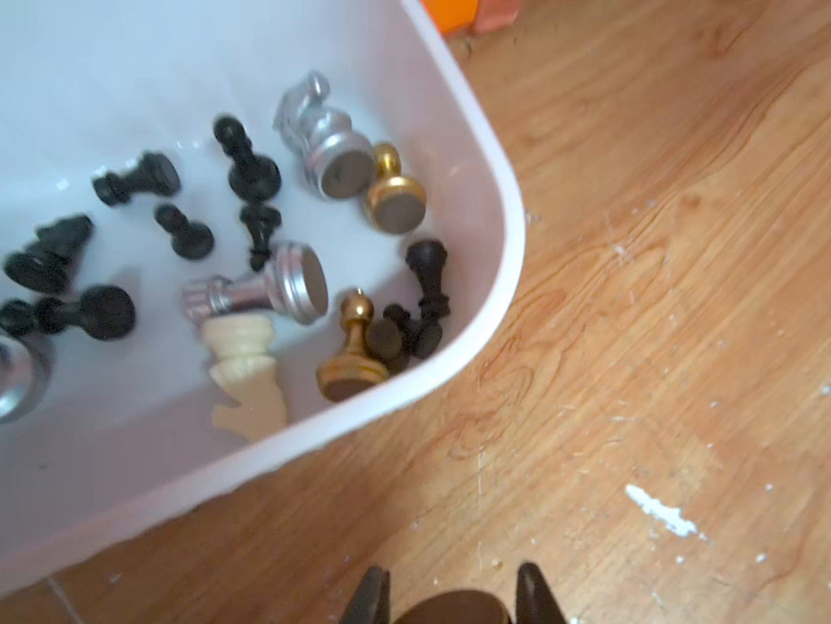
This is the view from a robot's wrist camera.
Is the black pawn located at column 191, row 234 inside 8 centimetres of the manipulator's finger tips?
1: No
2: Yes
1
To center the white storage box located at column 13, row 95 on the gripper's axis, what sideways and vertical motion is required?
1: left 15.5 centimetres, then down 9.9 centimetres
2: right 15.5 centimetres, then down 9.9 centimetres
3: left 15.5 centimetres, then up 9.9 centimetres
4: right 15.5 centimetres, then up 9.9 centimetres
3
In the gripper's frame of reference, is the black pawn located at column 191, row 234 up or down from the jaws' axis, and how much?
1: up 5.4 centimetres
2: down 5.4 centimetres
1
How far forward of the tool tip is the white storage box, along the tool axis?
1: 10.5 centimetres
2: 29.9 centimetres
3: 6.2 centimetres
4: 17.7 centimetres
1
